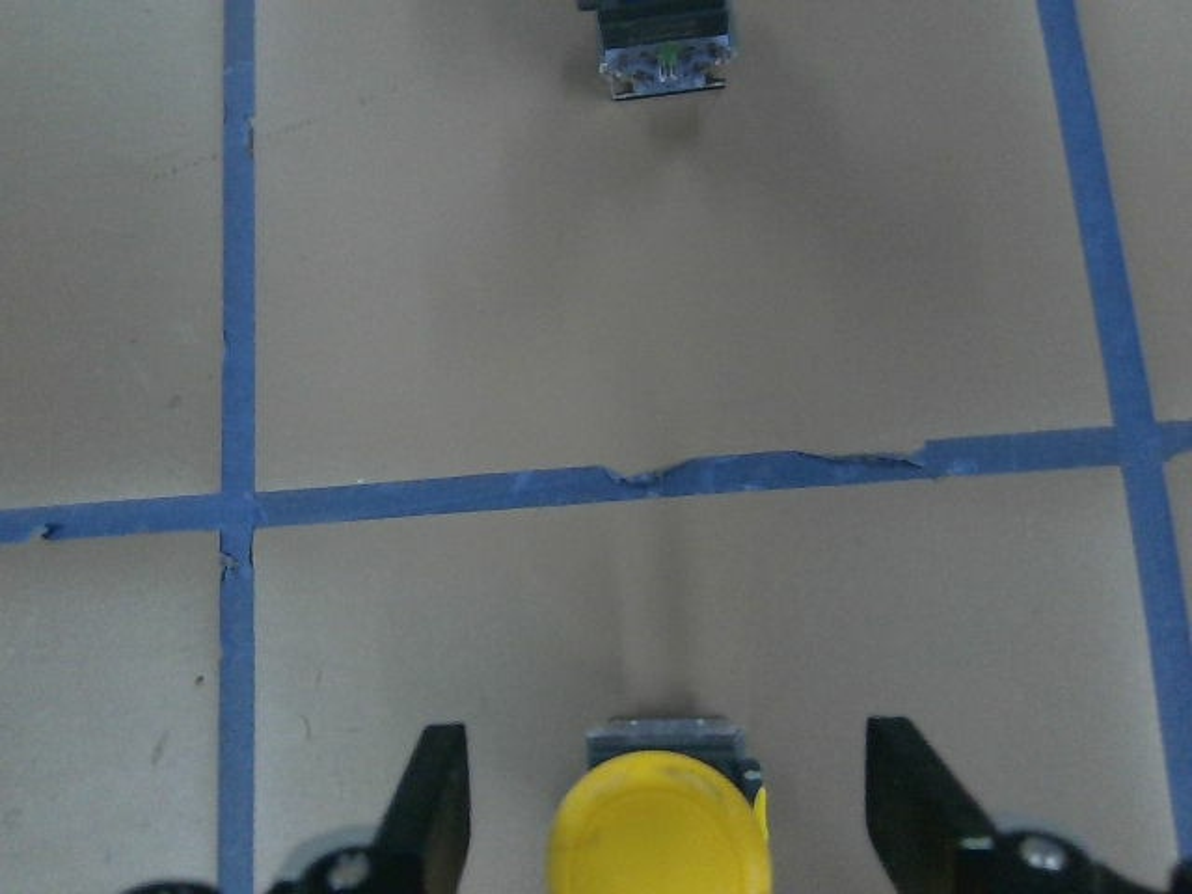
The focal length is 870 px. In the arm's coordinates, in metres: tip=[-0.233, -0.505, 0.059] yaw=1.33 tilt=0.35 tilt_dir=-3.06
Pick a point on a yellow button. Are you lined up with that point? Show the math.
Yellow button: at (652, 824)
Going straight down, the gripper lands at: (663, 758)
Offset right in the image ≈ -0.001 m
Offset up in the image ≈ -0.008 m
Image right, in the arm's axes = (cos(yaw), sin(yaw)) = (cos(1.33), sin(1.33)) = (0.238, 0.971)
Image up, in the arm's axes = (-sin(yaw), cos(yaw)) = (-0.971, 0.238)
Move = offset right × image right + offset up × image up = -0.001 × (0.238, 0.971) + (-0.008) × (-0.971, 0.238) = (0.008, -0.003) m
New position = tip + move = (-0.233, -0.505) + (0.008, -0.003) = (-0.225, -0.508) m
Length of the move = √(0.008² + (-0.003)²) = 0.009 m
Lined up (within 0.02 m)? 0.009 < 0.02, so yes
